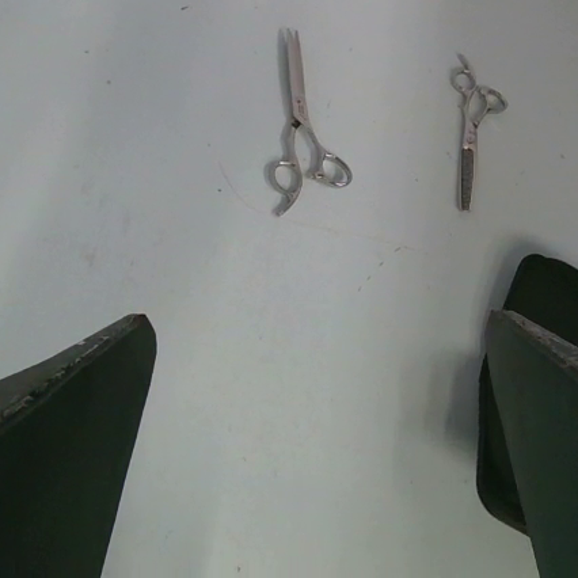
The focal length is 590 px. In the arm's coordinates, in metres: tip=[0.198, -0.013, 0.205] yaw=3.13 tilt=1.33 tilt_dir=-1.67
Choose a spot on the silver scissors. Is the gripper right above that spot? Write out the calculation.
Silver scissors: at (494, 103)
Spot straight below the gripper: (196, 436)
Gap right in the picture ≈ 0.238 m
Gap up in the picture ≈ 0.299 m
Picture right, in the arm's axes = (cos(yaw), sin(yaw)) = (cos(3.13), sin(3.13)) = (-1.000, 0.012)
Picture up, in the arm's axes = (-sin(yaw), cos(yaw)) = (-0.012, -1.000)
Move = gap right × picture right + gap up × picture up = 0.238 × (-1.000, 0.012) + 0.299 × (-0.012, -1.000) = (-0.242, -0.296) m
New position = tip + move = (0.198, -0.013) + (-0.242, -0.296) = (-0.044, -0.309) m
Length of the move = √((-0.242)² + (-0.296)²) = 0.382 m
Lined up (within 0.02 m)? 0.382 ≥ 0.02, so no
